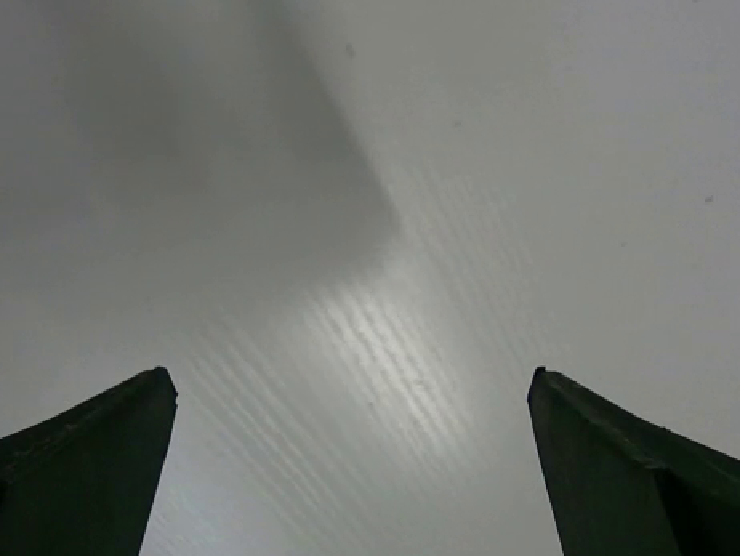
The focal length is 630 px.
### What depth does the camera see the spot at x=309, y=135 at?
Close to 20.3 cm.

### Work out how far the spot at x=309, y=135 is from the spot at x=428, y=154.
Around 4.0 cm, point to point.

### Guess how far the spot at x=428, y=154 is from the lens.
Approximately 21.3 cm.

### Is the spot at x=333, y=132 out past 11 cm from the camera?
yes

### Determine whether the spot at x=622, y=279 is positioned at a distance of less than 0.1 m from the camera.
no

